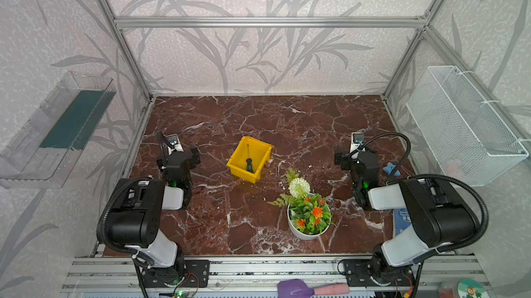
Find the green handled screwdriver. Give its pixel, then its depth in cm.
(249, 167), 96.0 cm
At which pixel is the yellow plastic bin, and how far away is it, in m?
(245, 164), 0.982 m
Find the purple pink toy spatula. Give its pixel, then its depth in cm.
(293, 294), 70.6 cm
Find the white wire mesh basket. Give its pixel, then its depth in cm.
(482, 153), 61.7 cm
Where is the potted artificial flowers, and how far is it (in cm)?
(310, 214), 68.2 cm
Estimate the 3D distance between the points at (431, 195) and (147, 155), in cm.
95.8
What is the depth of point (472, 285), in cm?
65.8
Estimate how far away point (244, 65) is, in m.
1.146
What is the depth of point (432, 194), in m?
0.538
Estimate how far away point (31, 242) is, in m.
0.636
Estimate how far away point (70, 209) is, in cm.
76.8
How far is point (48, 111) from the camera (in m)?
0.684
